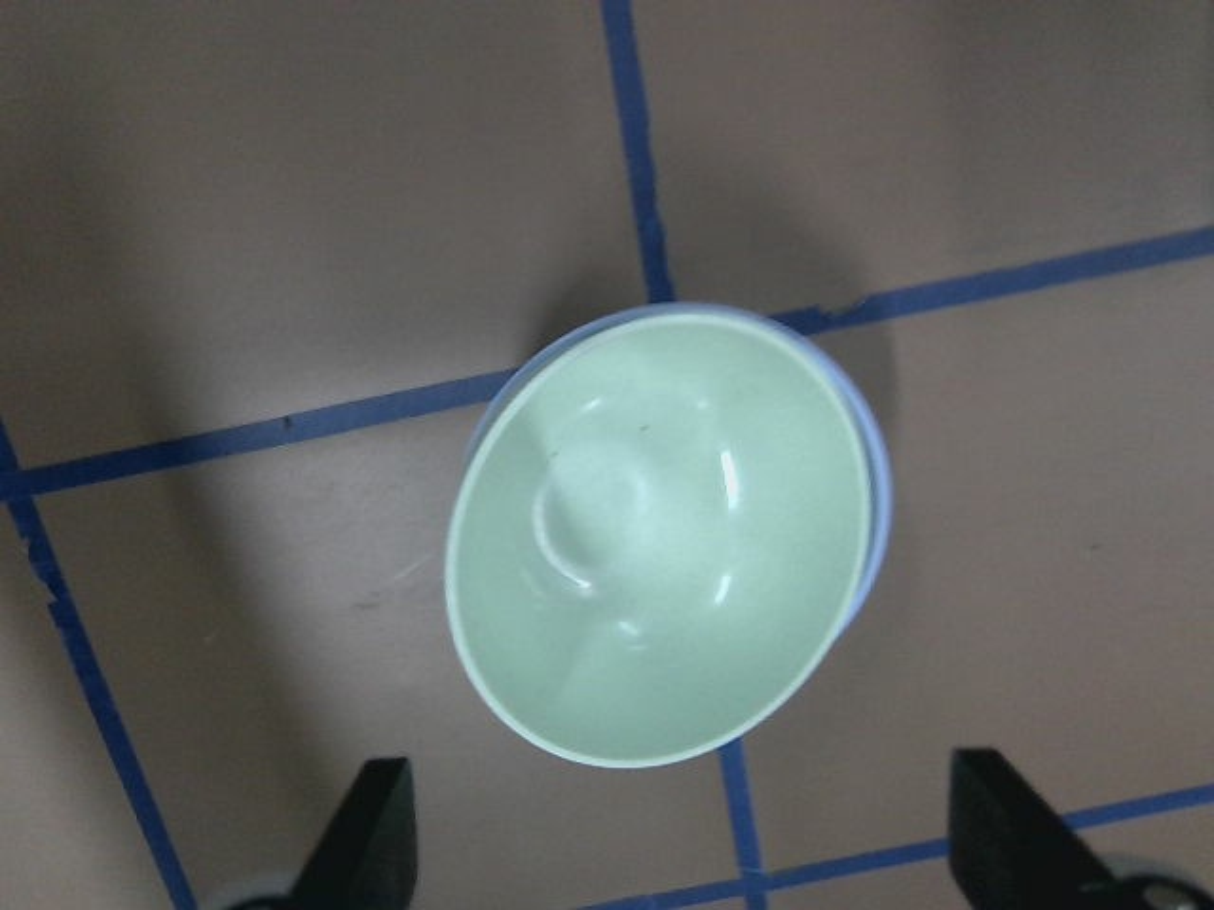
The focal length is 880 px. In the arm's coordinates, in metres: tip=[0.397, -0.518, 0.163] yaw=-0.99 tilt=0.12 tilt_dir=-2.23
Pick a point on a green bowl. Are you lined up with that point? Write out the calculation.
Green bowl: at (664, 548)
Going straight down, the gripper lands at: (626, 519)
Gap right in the picture ≈ 0.014 m
Gap up in the picture ≈ -0.013 m
Picture right, in the arm's axes = (cos(yaw), sin(yaw)) = (cos(-0.99), sin(-0.99)) = (0.549, -0.836)
Picture up, in the arm's axes = (-sin(yaw), cos(yaw)) = (0.836, 0.549)
Move = gap right × picture right + gap up × picture up = 0.014 × (0.549, -0.836) + (-0.013) × (0.836, 0.549) = (-0.003, -0.019) m
Goal = tip + move = (0.397, -0.518) + (-0.003, -0.019) = (0.394, -0.537) m
Length of the move = √((-0.003)² + (-0.019)²) = 0.019 m
Lined up (within 0.02 m)? 0.019 < 0.02, so yes
